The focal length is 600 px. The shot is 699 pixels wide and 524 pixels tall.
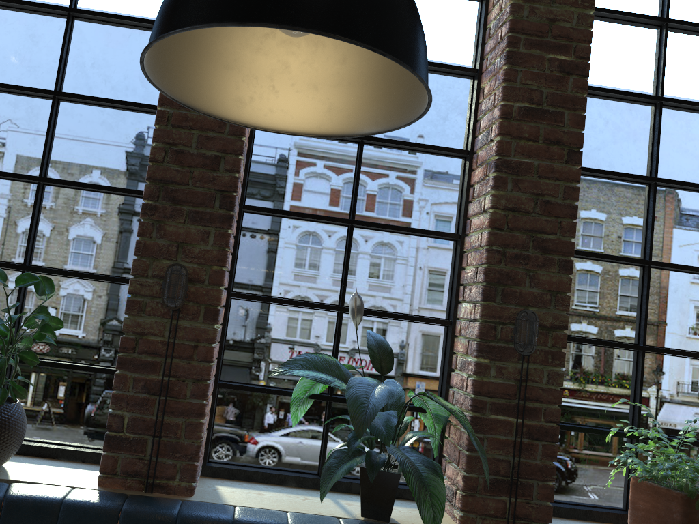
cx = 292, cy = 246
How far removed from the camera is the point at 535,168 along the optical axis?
2.17m

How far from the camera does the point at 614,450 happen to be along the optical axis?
2366mm

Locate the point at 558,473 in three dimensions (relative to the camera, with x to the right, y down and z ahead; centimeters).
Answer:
(104, 89, 234)

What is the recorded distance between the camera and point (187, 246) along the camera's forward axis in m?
2.05

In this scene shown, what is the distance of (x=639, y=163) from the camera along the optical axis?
248cm

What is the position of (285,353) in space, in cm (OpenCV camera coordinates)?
(-2, 41, 232)

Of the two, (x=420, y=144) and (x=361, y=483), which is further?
(x=420, y=144)

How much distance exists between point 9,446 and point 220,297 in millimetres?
839

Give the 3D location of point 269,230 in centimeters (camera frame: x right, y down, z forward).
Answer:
(-9, -6, 237)

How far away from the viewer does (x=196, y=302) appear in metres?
2.03

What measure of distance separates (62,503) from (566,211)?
75.6 inches

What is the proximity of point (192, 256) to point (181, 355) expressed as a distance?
33 centimetres

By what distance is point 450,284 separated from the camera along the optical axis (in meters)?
2.39

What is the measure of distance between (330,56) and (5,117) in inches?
62.2

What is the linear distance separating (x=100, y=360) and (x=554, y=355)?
1649 mm

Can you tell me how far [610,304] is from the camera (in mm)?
2420

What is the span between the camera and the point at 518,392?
208 centimetres

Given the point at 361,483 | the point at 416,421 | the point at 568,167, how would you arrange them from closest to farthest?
1. the point at 361,483
2. the point at 568,167
3. the point at 416,421

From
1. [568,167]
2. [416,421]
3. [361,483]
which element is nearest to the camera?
[361,483]

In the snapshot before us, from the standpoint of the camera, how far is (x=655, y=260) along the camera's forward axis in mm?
2448

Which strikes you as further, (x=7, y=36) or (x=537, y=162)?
(x=7, y=36)

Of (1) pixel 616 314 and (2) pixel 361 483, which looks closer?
(2) pixel 361 483

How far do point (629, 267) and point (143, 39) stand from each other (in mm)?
2171
